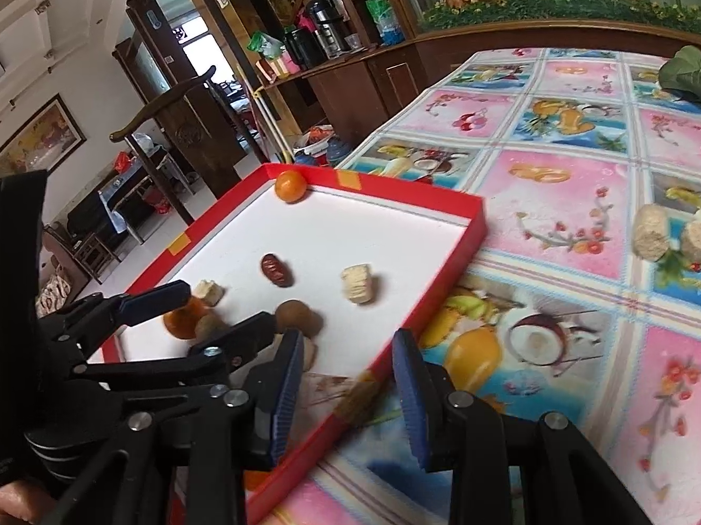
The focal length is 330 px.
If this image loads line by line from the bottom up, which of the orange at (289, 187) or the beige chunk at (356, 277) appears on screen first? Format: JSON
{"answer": "the beige chunk"}
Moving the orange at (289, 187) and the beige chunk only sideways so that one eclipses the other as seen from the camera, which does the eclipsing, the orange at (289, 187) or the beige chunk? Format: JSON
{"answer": "the beige chunk"}
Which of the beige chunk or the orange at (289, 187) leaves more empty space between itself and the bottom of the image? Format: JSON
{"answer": "the orange"}
